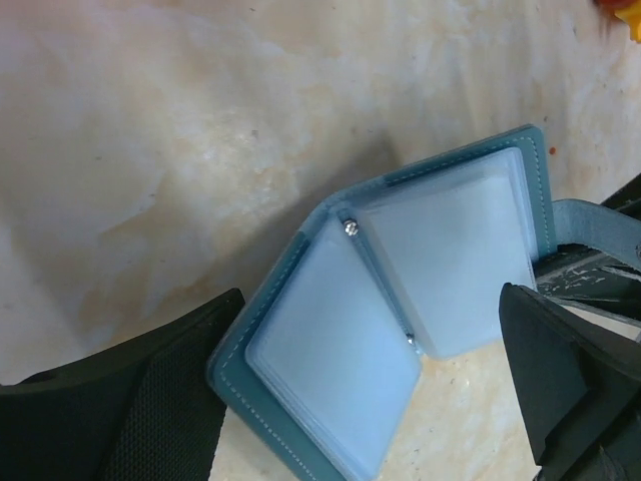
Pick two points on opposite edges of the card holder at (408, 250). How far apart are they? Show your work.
Actual span: about 13.5 cm
Opposite edges: (260, 437), (535, 129)
Span in pixels = sqrt((535 - 260)^2 + (437 - 129)^2) = 413 px
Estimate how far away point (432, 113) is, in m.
0.201
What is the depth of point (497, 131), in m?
0.235
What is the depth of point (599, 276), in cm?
18.8
